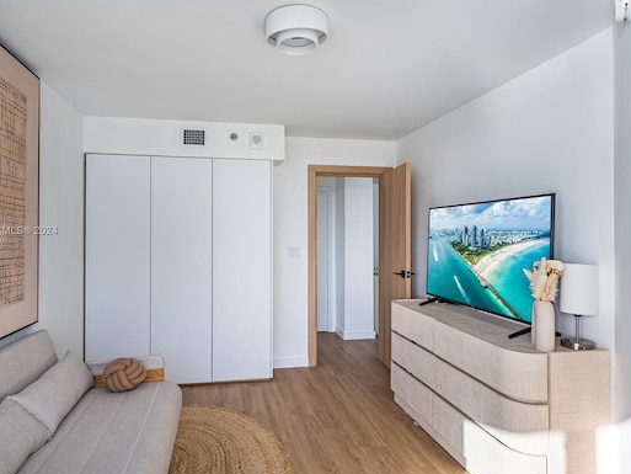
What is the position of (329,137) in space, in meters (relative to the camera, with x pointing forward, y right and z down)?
(4.55, 0.14, -1.09)

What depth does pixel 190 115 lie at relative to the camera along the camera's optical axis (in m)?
3.68

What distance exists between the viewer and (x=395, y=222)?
427 centimetres

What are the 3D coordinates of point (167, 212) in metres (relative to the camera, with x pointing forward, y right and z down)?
(3.87, -1.40, -0.23)

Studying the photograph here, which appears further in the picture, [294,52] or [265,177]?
[265,177]

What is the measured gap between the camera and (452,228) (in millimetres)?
3233

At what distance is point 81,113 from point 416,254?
340 cm

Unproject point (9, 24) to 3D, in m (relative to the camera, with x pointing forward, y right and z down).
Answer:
(1.96, -1.52, -1.05)

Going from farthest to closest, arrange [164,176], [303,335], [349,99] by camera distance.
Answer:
[303,335] → [164,176] → [349,99]

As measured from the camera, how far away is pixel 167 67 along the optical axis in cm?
256

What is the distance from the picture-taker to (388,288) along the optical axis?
4501 mm

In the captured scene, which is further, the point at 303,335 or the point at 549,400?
the point at 303,335

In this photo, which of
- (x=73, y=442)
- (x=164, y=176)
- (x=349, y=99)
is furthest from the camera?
(x=164, y=176)

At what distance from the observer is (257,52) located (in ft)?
7.74

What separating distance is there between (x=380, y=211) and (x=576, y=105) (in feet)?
8.22

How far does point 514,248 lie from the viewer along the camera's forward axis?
2540 mm

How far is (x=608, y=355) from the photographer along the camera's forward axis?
2.14 metres

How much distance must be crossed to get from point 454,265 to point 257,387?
215 cm

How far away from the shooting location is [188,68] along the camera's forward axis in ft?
8.50

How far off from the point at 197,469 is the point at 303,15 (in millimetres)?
2590

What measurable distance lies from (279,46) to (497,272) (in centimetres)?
187

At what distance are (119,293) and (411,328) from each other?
2613 mm
